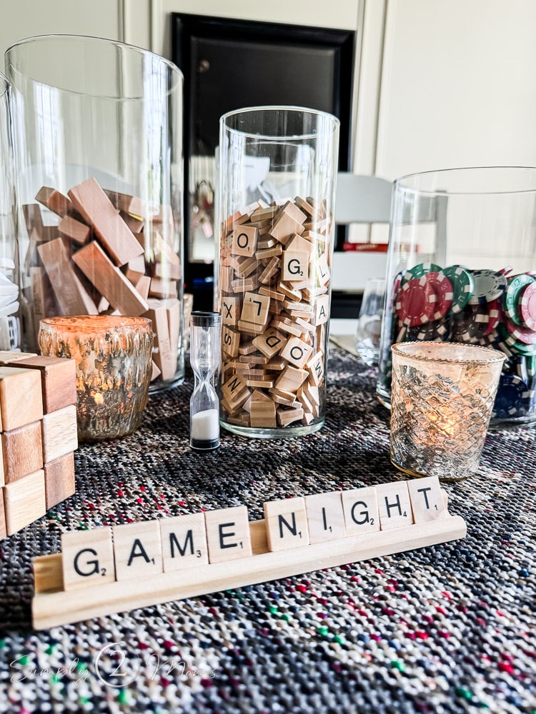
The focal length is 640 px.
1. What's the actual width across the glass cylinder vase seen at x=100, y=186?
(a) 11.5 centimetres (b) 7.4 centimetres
a
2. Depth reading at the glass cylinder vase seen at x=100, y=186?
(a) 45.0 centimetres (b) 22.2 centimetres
a
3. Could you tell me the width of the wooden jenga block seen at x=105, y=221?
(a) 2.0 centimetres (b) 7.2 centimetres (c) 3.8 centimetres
a
